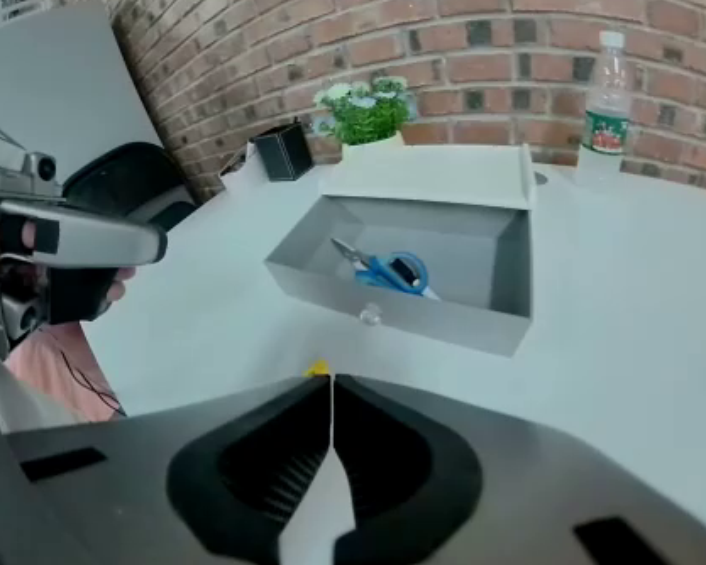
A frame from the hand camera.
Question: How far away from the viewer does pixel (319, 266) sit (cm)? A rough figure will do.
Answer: around 31 cm

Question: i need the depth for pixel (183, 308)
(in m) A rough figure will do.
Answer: around 0.32 m

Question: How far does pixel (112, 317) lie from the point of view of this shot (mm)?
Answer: around 340 mm

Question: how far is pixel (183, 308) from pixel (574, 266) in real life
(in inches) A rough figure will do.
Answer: around 19 in

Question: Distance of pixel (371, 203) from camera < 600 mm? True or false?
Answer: true

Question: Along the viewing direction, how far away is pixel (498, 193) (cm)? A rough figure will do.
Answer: around 22 cm

